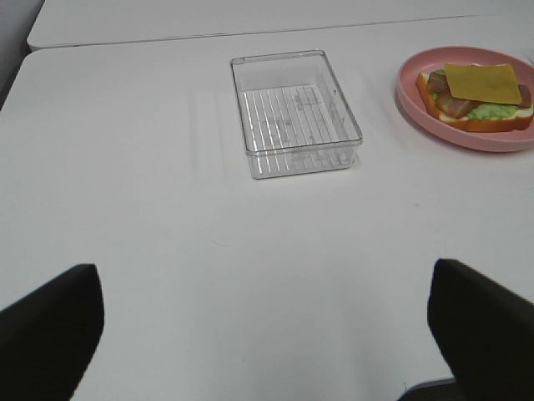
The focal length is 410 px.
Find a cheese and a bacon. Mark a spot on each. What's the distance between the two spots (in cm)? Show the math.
Cheese: pixel (492, 83), depth: about 54.0 cm
Bacon: pixel (455, 108), depth: about 51.7 cm
Offset in the image plane: about 6.9 cm
Depth offset = 54.0 - 51.7 = 2.3 cm
Total distance = sqrt(offset in the image plane^2 + depth offset^2) = sqrt(6.9^2 + 2.3^2) = 7.3 cm
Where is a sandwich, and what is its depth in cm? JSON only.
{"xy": [471, 98], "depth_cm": 52.1}
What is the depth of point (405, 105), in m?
0.55
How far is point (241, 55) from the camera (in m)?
0.66
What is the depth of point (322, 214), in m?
0.45
